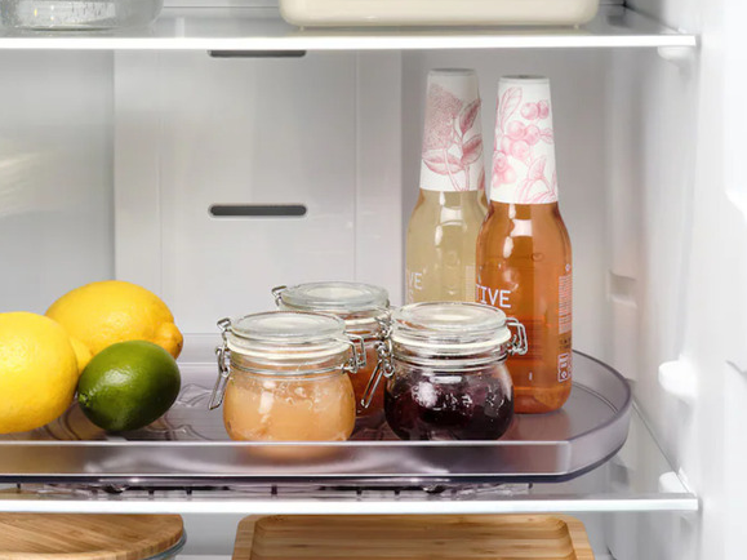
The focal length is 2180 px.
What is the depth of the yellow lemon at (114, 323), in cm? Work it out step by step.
Edges: (45, 313), (173, 318)
Physical size: about 8.8 cm
Apparent size = sqrt((173 - 45)^2 + (318 - 313)^2) = 128 px
Distance from the camera = focal length * physical size / apparent size = 2180 * 8.8 / 128 = 149.9 cm
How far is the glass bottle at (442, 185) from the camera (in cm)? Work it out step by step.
Edges: (465, 69), (436, 301)
Physical size: about 15.8 cm
Apparent size = sqrt((465 - 436)^2 + (301 - 69)^2) = 234 px
Distance from the camera = focal length * physical size / apparent size = 2180 * 15.8 / 234 = 147.2 cm
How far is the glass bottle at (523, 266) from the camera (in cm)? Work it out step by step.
Edges: (525, 75), (523, 414)
Physical size: about 22.0 cm
Apparent size = sqrt((525 - 523)^2 + (414 - 75)^2) = 339 px
Distance from the camera = focal length * physical size / apparent size = 2180 * 22.0 / 339 = 141.5 cm
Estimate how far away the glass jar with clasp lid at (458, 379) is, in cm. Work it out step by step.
Edges: (377, 351), (526, 351)
Physical size: about 9.3 cm
Apparent size = 526 - 377 = 149 px
Distance from the camera = focal length * physical size / apparent size = 2180 * 9.3 / 149 = 136.1 cm
